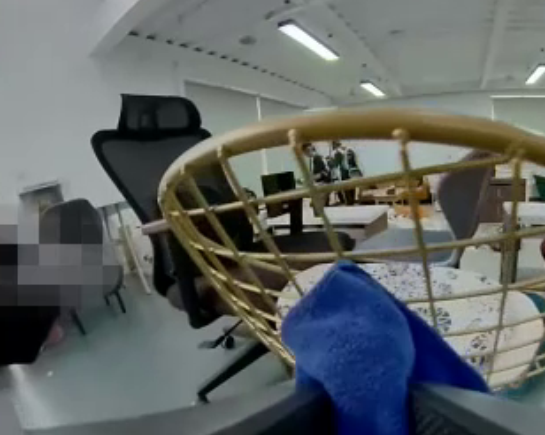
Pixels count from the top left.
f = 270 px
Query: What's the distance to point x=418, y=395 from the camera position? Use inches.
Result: 2.7
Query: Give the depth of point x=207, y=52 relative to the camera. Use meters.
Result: 3.757
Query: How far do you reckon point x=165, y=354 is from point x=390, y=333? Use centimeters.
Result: 153.1
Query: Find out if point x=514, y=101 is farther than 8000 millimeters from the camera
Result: No.
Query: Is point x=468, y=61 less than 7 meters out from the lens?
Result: Yes.
